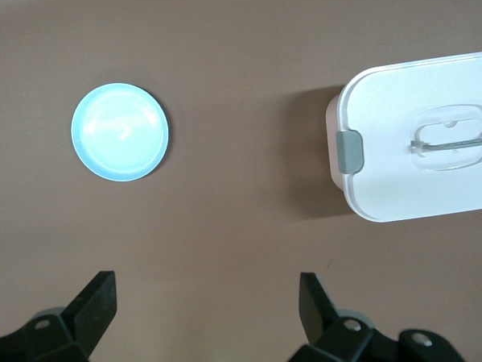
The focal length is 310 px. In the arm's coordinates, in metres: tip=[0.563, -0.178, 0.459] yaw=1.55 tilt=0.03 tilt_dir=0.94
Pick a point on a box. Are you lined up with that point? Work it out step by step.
Box: pixel (418, 136)
Where the gripper would land: (216, 179)
Error right in the image ≈ 0.308 m
Error up in the image ≈ 0.076 m
Image right, in the arm's axes = (cos(yaw), sin(yaw)) = (cos(1.55), sin(1.55)) = (0.021, 1.000)
Image up, in the arm's axes = (-sin(yaw), cos(yaw)) = (-1.000, 0.021)
Move = error right × image right + error up × image up = 0.308 × (0.021, 1.000) + 0.076 × (-1.000, 0.021) = (-0.070, 0.310) m
Target = tip + move = (0.563, -0.178) + (-0.070, 0.310) = (0.493, 0.132) m
Length of the move = √((-0.070)² + 0.310²) = 0.318 m
Lined up (within 0.02 m)? 0.318 ≥ 0.02, so no
